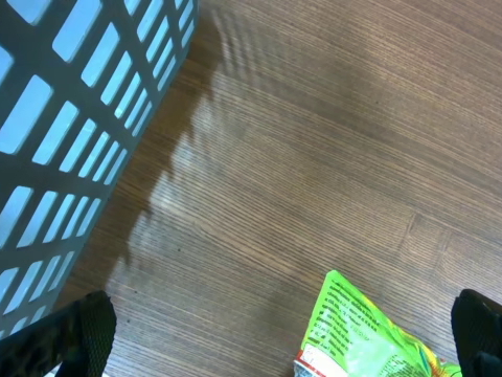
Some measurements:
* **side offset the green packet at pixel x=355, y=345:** Right: 0.05 meters
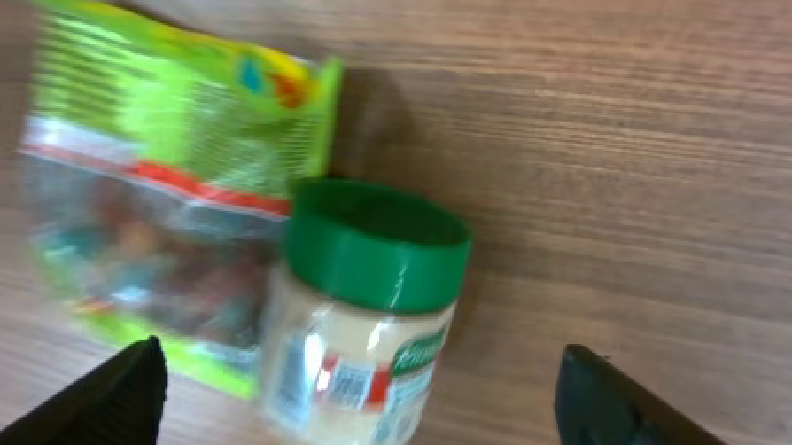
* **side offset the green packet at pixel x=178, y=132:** Left: 0.08 meters
